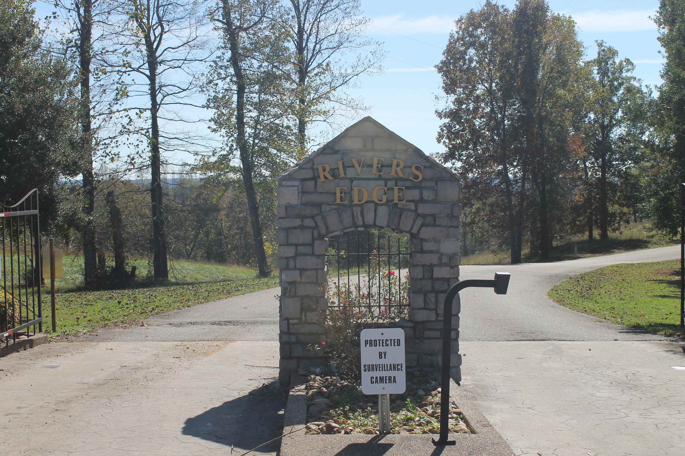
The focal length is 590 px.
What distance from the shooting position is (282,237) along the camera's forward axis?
7862 millimetres

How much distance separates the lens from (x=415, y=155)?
7.99 meters

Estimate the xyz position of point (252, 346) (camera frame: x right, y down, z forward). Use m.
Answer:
(-1.63, 2.15, 10.70)

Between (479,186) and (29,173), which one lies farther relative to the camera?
(479,186)

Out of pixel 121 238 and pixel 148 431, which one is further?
pixel 121 238

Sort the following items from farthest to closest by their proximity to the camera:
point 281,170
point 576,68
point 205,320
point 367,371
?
point 576,68 > point 281,170 > point 205,320 > point 367,371

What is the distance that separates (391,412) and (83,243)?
1949 cm

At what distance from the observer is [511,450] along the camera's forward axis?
192 inches

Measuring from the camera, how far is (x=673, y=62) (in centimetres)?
1861

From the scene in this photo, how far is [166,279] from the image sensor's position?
25.5 m

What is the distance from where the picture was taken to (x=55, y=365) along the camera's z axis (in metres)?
8.93

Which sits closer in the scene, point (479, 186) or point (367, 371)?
point (367, 371)

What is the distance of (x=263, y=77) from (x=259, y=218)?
1212 cm

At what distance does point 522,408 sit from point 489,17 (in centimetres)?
3678

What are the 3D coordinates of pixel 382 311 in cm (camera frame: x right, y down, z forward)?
(58, 123, 868)

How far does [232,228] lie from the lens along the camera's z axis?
5714cm

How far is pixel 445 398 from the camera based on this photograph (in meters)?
5.05

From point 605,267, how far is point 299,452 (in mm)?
24261

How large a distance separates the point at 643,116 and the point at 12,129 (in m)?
20.8

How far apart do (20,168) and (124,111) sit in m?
9.09

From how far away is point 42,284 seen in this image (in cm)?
2176

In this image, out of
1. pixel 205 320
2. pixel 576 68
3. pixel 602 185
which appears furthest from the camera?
pixel 602 185

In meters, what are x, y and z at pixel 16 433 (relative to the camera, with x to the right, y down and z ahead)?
(-3.27, 2.07, 5.94)
